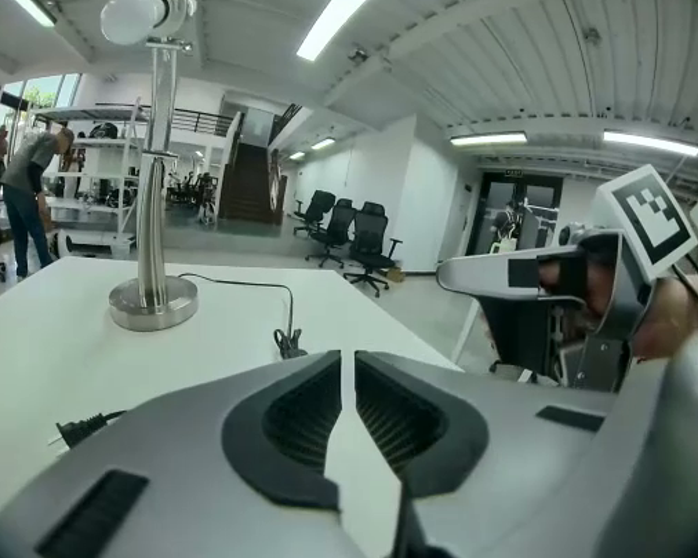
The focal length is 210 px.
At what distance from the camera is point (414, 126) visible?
270.3cm

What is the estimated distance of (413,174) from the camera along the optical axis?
3.016 metres

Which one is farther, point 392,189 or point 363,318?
point 392,189

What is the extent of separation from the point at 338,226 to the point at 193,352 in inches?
130.17

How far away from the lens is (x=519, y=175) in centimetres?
337.7

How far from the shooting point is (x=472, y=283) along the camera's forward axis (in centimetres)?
13.6

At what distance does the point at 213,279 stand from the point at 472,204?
5105 mm

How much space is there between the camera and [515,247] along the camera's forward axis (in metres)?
1.170

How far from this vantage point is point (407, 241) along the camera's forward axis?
346.0 centimetres

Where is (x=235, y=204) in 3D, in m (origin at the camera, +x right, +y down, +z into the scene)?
(-2.884, -1.822, 4.635)

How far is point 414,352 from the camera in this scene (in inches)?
13.68

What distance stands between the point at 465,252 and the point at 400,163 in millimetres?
2778

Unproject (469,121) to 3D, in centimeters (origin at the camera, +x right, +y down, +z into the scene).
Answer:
(199.4, -250.5, 252.6)

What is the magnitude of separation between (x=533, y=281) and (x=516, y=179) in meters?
5.278

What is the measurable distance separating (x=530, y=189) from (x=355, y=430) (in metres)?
5.237

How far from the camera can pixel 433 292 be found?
3229 millimetres

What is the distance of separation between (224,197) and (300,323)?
16.166 feet

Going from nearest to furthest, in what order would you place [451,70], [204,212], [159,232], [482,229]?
[159,232], [451,70], [204,212], [482,229]

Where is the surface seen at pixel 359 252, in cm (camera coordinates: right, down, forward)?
(13.9, -35.0, 276.0)

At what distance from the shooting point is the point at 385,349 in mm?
345

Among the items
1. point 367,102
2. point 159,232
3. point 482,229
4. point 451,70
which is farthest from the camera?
point 482,229

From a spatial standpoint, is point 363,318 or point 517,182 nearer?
point 363,318
